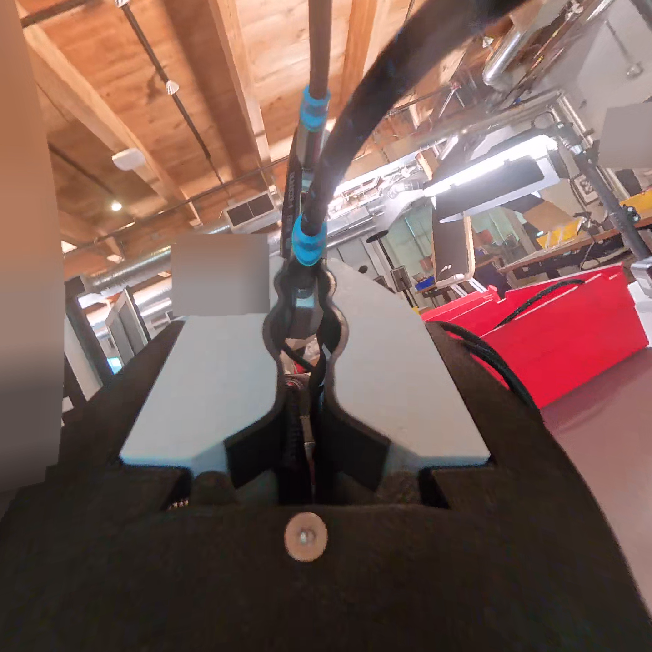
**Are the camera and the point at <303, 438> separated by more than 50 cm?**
nope

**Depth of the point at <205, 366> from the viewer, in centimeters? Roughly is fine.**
8

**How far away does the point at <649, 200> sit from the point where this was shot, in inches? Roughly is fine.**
85

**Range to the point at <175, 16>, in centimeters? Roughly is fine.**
240

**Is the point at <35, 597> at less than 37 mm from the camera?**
nope

